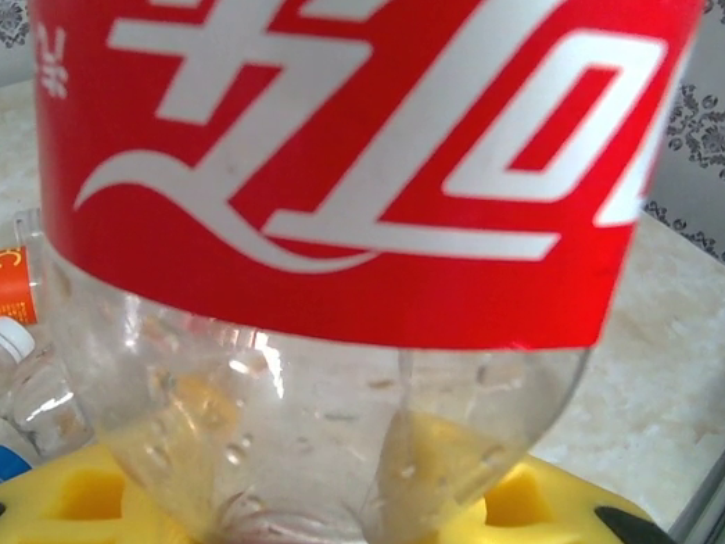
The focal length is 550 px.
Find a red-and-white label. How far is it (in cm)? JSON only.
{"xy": [345, 120], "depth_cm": 4.5}
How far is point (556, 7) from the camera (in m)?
0.04
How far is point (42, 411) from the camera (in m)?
0.35
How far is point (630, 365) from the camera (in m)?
0.45
